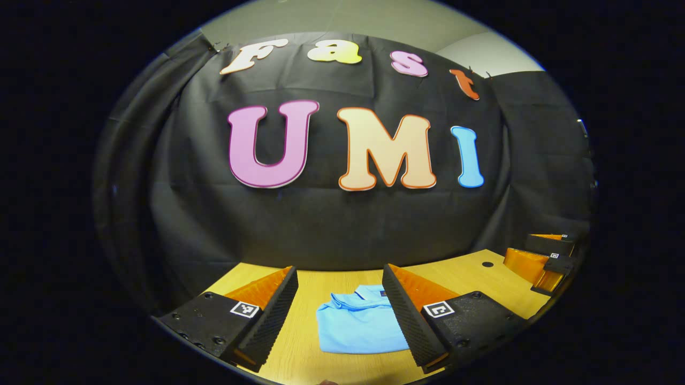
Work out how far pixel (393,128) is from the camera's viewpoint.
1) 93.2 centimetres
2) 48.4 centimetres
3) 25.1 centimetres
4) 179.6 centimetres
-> 2
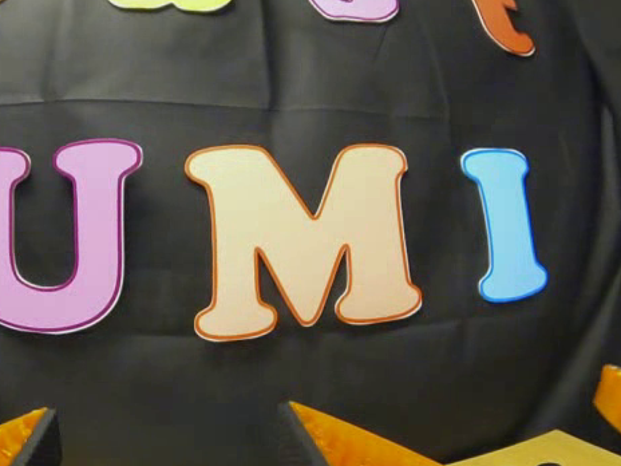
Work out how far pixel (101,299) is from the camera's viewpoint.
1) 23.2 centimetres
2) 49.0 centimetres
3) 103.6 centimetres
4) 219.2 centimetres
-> 2
